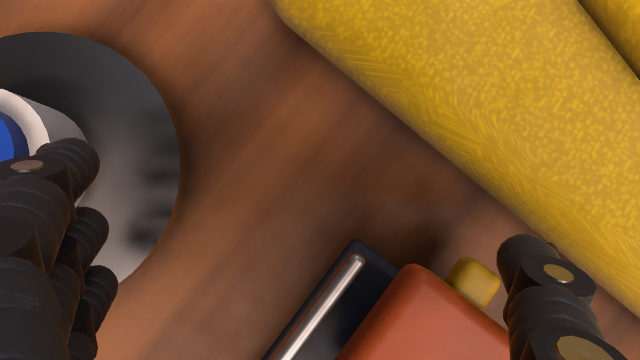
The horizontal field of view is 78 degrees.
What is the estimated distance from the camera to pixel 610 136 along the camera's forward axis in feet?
0.50

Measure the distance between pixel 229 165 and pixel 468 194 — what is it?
0.368 feet

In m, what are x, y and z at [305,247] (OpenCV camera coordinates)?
(-0.007, 0.031, 0.181)

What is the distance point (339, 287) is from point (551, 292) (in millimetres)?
77

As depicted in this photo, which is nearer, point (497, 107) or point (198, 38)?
point (497, 107)

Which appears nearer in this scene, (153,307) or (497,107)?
(497,107)

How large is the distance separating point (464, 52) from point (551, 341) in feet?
0.35

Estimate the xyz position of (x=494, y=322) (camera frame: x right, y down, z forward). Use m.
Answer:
(0.063, 0.052, 0.144)

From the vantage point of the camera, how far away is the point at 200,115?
7.26 inches

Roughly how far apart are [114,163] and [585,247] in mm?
195

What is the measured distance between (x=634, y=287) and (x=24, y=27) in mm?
286

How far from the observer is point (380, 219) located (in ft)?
0.60

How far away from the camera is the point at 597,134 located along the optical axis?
152 millimetres

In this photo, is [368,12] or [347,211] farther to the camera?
[347,211]

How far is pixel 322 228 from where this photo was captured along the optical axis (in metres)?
0.18

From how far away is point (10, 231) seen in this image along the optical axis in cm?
6.9

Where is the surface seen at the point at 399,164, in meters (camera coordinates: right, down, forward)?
(0.037, -0.007, 0.185)

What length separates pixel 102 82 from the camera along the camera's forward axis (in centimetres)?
17.1

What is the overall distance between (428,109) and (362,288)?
0.265ft

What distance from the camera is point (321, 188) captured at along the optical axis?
18.4cm

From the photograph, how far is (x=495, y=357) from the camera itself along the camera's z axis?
0.14 meters
